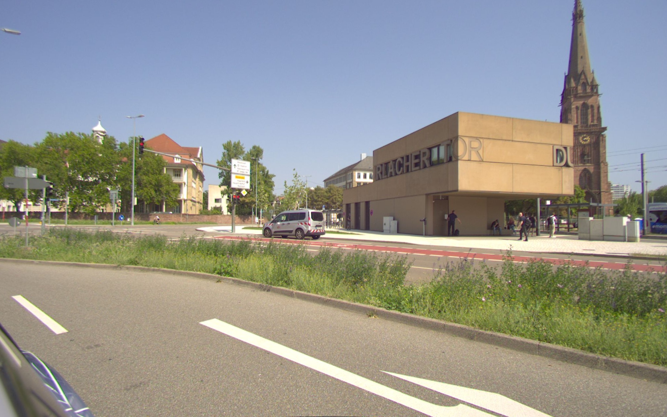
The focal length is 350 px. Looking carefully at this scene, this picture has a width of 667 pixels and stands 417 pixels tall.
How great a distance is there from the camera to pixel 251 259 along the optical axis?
8495mm

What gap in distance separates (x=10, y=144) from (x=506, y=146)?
89918mm

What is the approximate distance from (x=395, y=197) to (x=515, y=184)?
9.26m

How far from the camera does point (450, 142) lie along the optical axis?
21.7 metres

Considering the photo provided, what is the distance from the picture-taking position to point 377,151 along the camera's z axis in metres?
32.4

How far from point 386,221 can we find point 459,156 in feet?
31.2

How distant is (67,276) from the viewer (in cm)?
853

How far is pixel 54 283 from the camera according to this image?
759 centimetres

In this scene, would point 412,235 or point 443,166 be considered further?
point 412,235

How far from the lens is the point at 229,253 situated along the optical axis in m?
8.94

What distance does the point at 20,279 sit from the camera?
814cm

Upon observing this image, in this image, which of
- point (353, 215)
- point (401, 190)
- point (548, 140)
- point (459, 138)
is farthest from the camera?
point (353, 215)

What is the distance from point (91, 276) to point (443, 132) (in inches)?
795

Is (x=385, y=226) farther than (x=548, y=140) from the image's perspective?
Yes

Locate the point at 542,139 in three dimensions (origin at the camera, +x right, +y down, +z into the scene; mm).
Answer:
(13954, -4281, 22602)

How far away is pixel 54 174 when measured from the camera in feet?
200

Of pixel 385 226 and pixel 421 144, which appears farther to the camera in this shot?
pixel 385 226

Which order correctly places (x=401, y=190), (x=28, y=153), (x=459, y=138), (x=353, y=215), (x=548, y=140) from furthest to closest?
(x=28, y=153) > (x=353, y=215) > (x=401, y=190) > (x=548, y=140) > (x=459, y=138)

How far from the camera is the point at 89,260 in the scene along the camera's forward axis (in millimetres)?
10813

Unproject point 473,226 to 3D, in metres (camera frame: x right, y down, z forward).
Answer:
(10.50, 1.36, 25.12)

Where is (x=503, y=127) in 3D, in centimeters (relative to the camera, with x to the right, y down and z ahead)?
(1100, -487, 2175)

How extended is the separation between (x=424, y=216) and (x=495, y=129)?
7038 millimetres

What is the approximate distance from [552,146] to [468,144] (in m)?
6.49
